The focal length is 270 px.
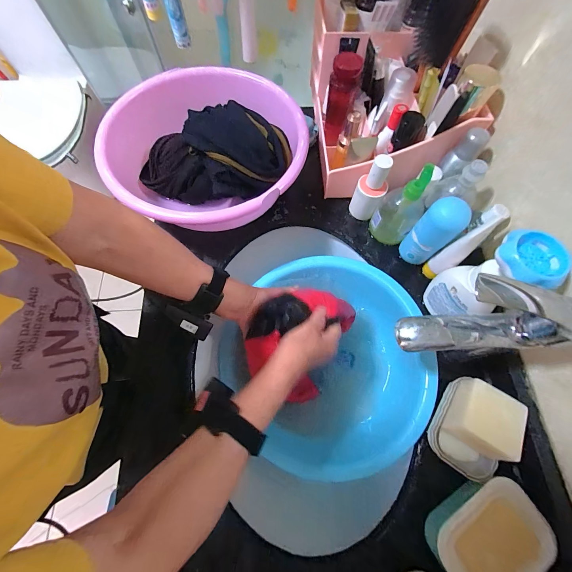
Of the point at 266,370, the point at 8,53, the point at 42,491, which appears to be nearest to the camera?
the point at 42,491

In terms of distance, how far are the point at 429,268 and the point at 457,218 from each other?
10.7 centimetres

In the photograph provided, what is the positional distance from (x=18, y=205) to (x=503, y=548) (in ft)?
1.96

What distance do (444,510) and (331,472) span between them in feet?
0.47

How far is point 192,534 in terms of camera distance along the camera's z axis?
0.702 feet

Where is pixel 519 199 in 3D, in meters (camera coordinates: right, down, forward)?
(0.320, -0.118, 0.364)

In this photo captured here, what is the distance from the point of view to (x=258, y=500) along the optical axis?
360 mm

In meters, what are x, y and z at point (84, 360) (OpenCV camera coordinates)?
(-0.179, 0.066, 0.236)

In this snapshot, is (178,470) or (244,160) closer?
(178,470)

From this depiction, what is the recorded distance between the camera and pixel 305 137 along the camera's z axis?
42.7 cm

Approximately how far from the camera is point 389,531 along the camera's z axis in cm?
34.8

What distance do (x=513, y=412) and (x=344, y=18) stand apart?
64.9 cm

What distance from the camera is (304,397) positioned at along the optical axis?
441 mm

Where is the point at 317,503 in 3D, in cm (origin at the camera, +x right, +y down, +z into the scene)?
(4.4, 29.7, 36.2)

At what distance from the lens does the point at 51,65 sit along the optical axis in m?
1.19

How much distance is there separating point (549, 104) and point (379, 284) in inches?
12.00

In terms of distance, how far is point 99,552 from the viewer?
7.42 inches

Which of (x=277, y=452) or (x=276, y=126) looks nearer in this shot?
(x=277, y=452)

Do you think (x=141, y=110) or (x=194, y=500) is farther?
(x=141, y=110)

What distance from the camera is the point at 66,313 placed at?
235 mm

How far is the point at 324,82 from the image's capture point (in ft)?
1.73

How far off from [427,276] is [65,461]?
51.4cm

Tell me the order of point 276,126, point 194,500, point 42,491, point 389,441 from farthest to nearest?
point 276,126 → point 389,441 → point 194,500 → point 42,491
